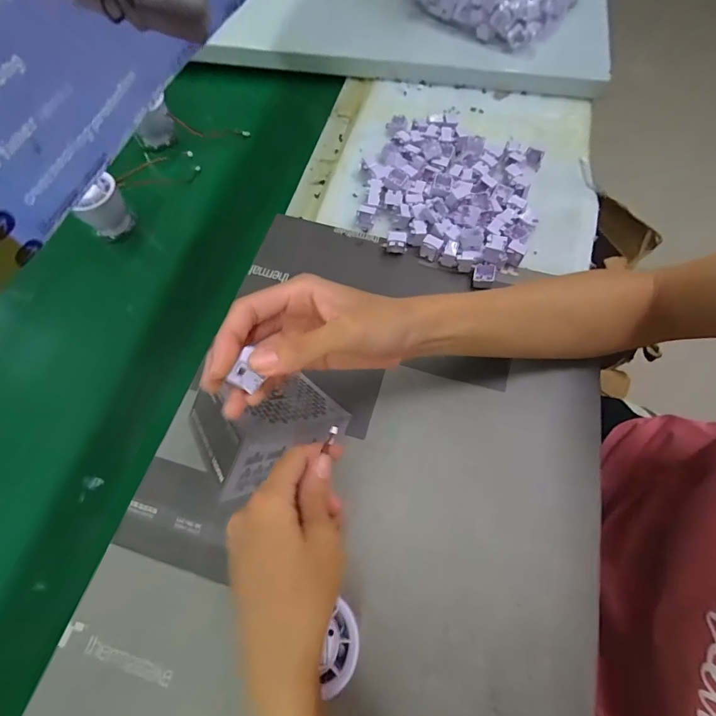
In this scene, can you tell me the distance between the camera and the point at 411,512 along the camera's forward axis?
0.33 m

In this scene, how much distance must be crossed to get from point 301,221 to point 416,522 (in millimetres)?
334

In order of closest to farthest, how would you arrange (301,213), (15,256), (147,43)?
(15,256) → (147,43) → (301,213)

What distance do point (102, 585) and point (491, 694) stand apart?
292 millimetres

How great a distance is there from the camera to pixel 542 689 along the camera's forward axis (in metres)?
0.27

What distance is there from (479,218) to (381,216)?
0.11 m

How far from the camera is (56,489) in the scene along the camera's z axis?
1.719 ft

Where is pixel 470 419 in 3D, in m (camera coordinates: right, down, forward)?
(0.101, 0.055, 0.356)

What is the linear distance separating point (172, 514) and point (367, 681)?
0.19m

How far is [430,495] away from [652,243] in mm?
677

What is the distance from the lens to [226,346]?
23.1 centimetres

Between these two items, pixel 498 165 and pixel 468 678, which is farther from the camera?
pixel 498 165

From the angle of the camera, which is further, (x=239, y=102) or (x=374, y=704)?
(x=239, y=102)

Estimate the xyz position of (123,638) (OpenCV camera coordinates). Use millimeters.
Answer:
(-171, 204, 290)

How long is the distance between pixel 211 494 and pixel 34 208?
244mm

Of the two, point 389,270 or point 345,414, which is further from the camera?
point 389,270

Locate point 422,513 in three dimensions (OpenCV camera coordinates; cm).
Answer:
(5.3, 12.8, 32.9)

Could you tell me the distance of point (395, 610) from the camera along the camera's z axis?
28.7 cm

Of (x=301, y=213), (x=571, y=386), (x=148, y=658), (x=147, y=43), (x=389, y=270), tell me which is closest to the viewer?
(x=147, y=43)

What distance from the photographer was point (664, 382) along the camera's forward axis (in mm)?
670

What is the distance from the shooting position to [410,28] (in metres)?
0.62

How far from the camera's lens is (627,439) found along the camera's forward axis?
1.507 feet

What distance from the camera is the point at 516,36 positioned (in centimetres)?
52.5
